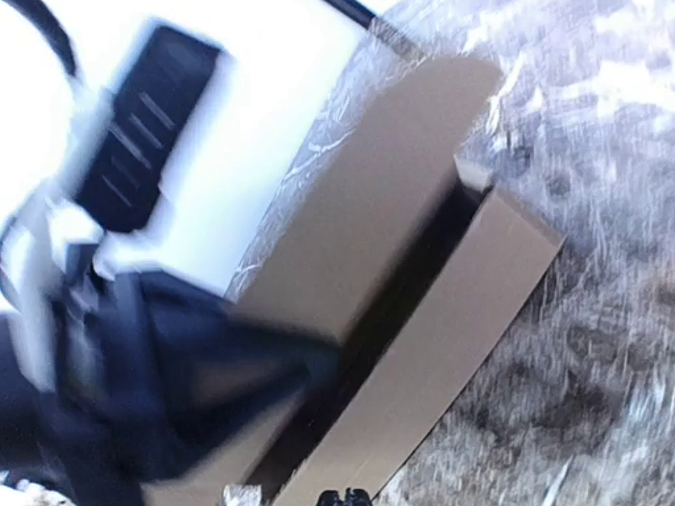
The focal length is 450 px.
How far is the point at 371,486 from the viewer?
0.20 m

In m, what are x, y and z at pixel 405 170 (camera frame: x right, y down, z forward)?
(0.022, -0.027, 0.147)

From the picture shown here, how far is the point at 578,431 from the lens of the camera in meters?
0.14

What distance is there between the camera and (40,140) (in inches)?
23.44

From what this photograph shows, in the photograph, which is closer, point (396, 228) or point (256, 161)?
point (396, 228)

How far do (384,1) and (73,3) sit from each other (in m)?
0.55

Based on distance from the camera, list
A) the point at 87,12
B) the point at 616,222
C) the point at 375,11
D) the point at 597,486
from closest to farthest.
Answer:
1. the point at 597,486
2. the point at 616,222
3. the point at 87,12
4. the point at 375,11

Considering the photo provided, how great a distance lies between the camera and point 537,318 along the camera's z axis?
176mm

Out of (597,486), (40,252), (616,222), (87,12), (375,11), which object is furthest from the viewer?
(375,11)

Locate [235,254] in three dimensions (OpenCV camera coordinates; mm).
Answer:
(-166, 2, 723)

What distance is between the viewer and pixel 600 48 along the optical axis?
0.694 feet

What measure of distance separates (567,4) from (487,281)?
0.749 ft

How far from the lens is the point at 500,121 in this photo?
26.7 centimetres

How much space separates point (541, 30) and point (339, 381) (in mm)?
270

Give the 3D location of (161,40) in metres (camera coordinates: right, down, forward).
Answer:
(-0.036, -0.045, 0.082)

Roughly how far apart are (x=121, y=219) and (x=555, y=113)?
0.22 m

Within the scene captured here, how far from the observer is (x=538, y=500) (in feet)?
0.43

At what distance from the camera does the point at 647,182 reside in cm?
15.4

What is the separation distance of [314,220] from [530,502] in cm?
12.6

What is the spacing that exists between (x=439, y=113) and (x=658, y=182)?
0.318 feet

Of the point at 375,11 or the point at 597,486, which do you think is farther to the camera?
the point at 375,11

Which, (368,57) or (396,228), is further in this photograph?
(368,57)

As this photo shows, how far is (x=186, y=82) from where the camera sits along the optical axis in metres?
0.09
